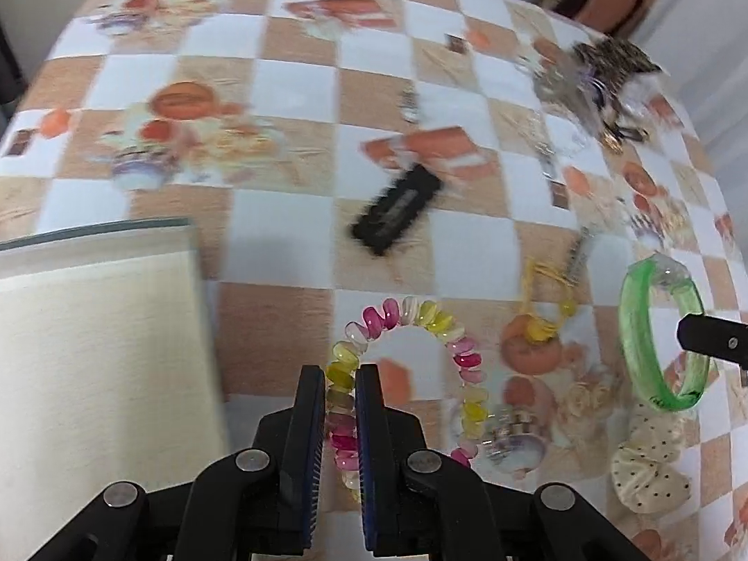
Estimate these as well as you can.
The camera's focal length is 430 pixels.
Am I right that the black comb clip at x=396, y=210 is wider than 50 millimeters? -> no
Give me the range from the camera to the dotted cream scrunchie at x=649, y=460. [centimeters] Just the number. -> 20.9
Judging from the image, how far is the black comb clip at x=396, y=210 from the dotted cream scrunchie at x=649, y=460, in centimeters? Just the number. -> 24.7
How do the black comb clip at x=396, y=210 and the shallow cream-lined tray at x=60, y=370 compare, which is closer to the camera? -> shallow cream-lined tray
